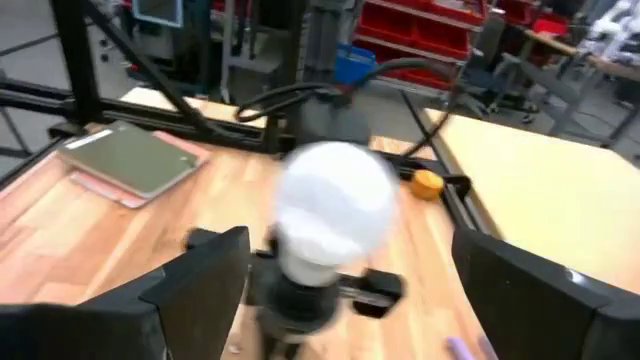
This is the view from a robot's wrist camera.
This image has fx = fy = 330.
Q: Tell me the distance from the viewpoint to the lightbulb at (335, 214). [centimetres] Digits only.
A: 13.4
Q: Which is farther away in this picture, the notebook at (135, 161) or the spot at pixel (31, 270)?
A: notebook at (135, 161)
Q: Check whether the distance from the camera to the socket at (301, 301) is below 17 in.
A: yep
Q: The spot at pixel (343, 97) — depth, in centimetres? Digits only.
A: 27.6
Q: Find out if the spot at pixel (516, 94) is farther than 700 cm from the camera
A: nope
